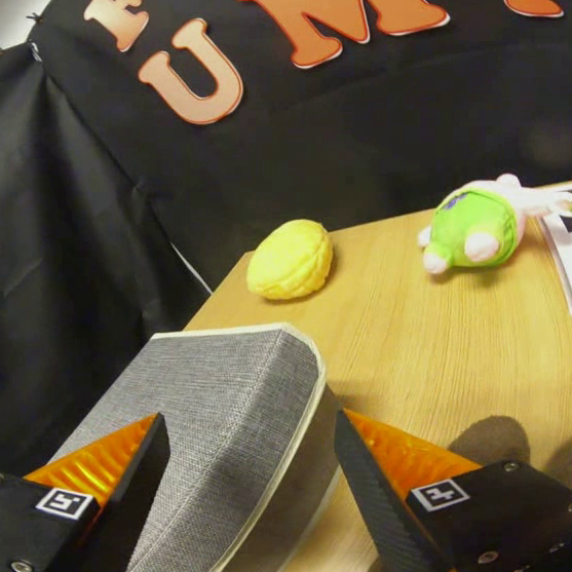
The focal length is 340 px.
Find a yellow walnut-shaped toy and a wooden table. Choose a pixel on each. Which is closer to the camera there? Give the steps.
Yellow walnut-shaped toy: at (292, 258), depth: about 56.4 cm
Wooden table: at (506, 379), depth: about 25.0 cm
Depths: 25.0 < 56.4
Answer: wooden table
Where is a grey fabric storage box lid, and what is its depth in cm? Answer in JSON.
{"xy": [229, 429], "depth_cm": 19.4}
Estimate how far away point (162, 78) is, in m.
0.748
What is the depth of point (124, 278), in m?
1.024
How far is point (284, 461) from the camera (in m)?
0.212
